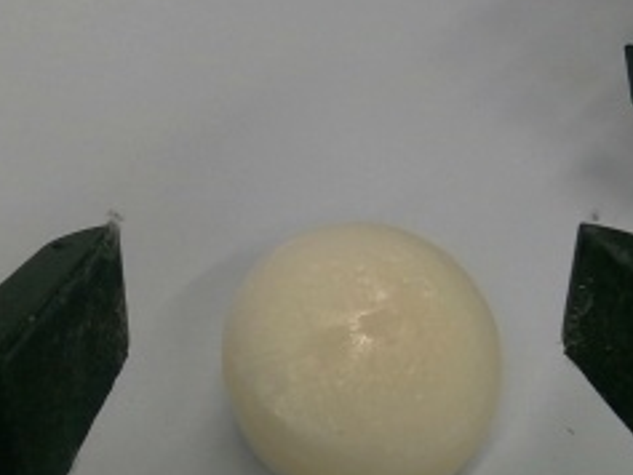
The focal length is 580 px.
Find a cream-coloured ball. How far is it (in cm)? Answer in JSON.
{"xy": [361, 361], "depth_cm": 12.6}
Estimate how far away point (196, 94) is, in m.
0.22
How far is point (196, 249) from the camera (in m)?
0.18
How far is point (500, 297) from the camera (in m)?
0.18
